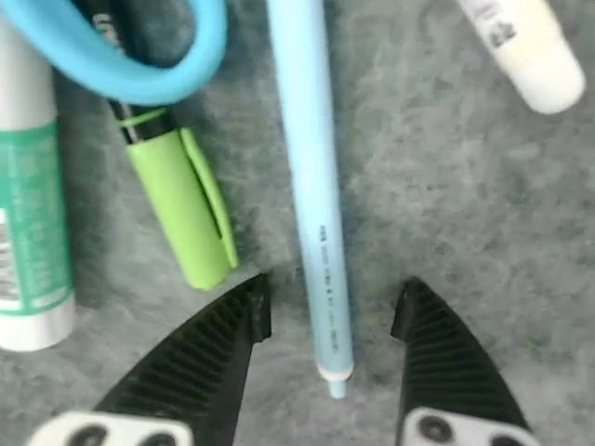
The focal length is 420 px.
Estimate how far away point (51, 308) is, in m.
0.11
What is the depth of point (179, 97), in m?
0.09
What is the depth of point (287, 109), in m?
0.09
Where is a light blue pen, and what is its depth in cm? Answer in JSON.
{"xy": [311, 187], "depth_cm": 10.1}
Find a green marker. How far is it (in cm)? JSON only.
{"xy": [181, 204], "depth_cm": 10.1}
